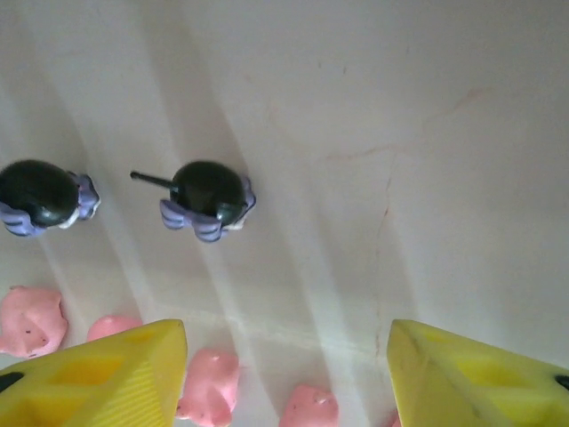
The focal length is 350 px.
If a wipe transition reveals the image starting from the right edge, is the gripper revealed before or after the pink pig at pixel (208, 402)?
Answer:
Before
Turn the image a quarter turn counterclockwise. Which of the dark figurine at pixel (212, 200) or the pink pig at pixel (208, 402) would then be further right?
Answer:
The pink pig
